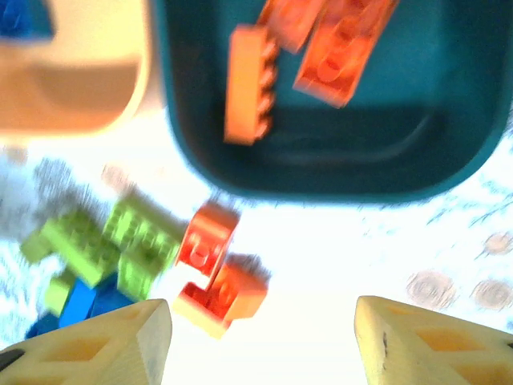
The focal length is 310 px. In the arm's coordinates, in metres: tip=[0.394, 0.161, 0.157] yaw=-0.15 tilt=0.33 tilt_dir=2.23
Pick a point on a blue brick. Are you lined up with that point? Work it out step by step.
Blue brick: pixel (81, 300)
Going straight down, the gripper lands at: (307, 200)
Gap right in the image ≈ -0.188 m
Gap up in the image ≈ -0.088 m
Image right, in the arm's axes = (cos(yaw), sin(yaw)) = (cos(-0.15), sin(-0.15)) = (0.989, -0.149)
Image up, in the arm's axes = (-sin(yaw), cos(yaw)) = (0.149, 0.989)
Move = gap right × image right + gap up × image up = -0.188 × (0.989, -0.149) + (-0.088) × (0.149, 0.989) = (-0.199, -0.059) m
New position = tip + move = (0.394, 0.161) + (-0.199, -0.059) = (0.195, 0.102) m
Distance to move = √((-0.199)² + (-0.059)²) = 0.208 m
Lined up (within 0.02 m)? 0.208 ≥ 0.02, so no
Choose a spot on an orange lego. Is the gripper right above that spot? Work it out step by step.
Orange lego: pixel (253, 51)
Going straight down, the gripper lands at: (307, 200)
Gap right in the image ≈ -0.029 m
Gap up in the image ≈ 0.097 m
Image right, in the arm's axes = (cos(yaw), sin(yaw)) = (cos(-0.15), sin(-0.15)) = (0.989, -0.149)
Image up, in the arm's axes = (-sin(yaw), cos(yaw)) = (0.149, 0.989)
Move = gap right × image right + gap up × image up = -0.029 × (0.989, -0.149) + 0.097 × (0.149, 0.989) = (-0.014, 0.100) m
New position = tip + move = (0.394, 0.161) + (-0.014, 0.100) = (0.380, 0.261) m
Distance to move = √((-0.014)² + 0.100²) = 0.101 m
Lined up (within 0.02 m)? 0.101 ≥ 0.02, so no
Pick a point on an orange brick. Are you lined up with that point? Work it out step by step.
Orange brick: pixel (289, 19)
Going straight down, the gripper lands at: (307, 200)
Gap right in the image ≈ -0.011 m
Gap up in the image ≈ 0.118 m
Image right, in the arm's axes = (cos(yaw), sin(yaw)) = (cos(-0.15), sin(-0.15)) = (0.989, -0.149)
Image up, in the arm's axes = (-sin(yaw), cos(yaw)) = (0.149, 0.989)
Move = gap right × image right + gap up × image up = -0.011 × (0.989, -0.149) + 0.118 × (0.149, 0.989) = (0.007, 0.118) m
New position = tip + move = (0.394, 0.161) + (0.007, 0.118) = (0.401, 0.279) m
Distance to move = √(0.007² + 0.118²) = 0.118 m
Lined up (within 0.02 m)? 0.118 ≥ 0.02, so no
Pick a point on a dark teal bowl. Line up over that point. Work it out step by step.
Dark teal bowl: pixel (422, 122)
Going straight down, the gripper lands at: (307, 200)
Gap right in the image ≈ 0.073 m
Gap up in the image ≈ 0.054 m
Image right, in the arm's axes = (cos(yaw), sin(yaw)) = (cos(-0.15), sin(-0.15)) = (0.989, -0.149)
Image up, in the arm's axes = (-sin(yaw), cos(yaw)) = (0.149, 0.989)
Move = gap right × image right + gap up × image up = 0.073 × (0.989, -0.149) + 0.054 × (0.149, 0.989) = (0.080, 0.043) m
New position = tip + move = (0.394, 0.161) + (0.080, 0.043) = (0.474, 0.204) m
Distance to move = √(0.080² + 0.043²) = 0.091 m
Already lined up (within 0.02 m)? 0.091 ≥ 0.02, so no
